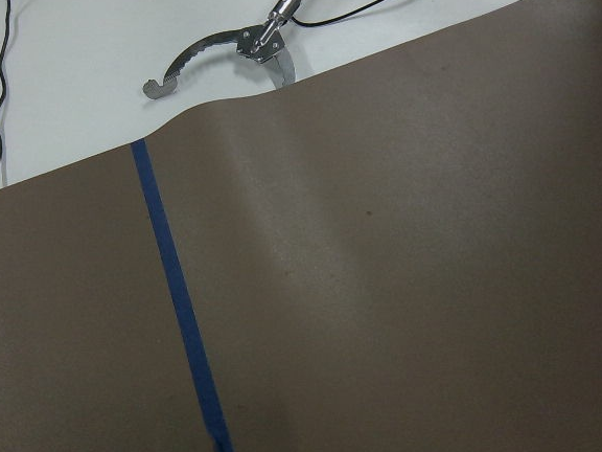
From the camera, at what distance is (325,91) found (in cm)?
33.9

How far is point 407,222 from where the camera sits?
0.29m

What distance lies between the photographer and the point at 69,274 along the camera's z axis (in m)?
0.29

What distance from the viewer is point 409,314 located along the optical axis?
0.26 m

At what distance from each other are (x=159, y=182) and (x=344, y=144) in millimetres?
123

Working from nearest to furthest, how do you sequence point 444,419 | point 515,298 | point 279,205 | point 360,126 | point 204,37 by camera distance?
point 444,419, point 515,298, point 279,205, point 360,126, point 204,37

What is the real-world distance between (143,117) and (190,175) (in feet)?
0.65

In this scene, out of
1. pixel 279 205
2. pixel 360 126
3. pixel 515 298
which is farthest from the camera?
pixel 360 126

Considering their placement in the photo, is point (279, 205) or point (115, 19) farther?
point (115, 19)

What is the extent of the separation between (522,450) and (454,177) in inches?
5.97

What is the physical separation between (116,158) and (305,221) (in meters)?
0.14

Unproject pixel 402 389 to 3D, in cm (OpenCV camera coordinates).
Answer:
(5.1, 8.2, 24.5)

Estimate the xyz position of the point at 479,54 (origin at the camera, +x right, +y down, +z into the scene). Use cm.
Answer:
(12.4, -11.9, 34.1)

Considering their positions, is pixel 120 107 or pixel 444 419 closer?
pixel 444 419

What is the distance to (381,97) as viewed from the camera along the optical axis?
33.2cm

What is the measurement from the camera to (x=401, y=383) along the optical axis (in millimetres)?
247

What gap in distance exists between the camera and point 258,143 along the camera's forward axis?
0.32m

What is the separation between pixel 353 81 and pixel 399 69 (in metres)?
0.03

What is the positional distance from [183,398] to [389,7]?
451 mm

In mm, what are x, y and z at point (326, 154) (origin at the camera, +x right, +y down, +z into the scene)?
(17, -46, 315)

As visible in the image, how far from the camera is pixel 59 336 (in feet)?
0.90

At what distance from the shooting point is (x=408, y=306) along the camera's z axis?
265 mm
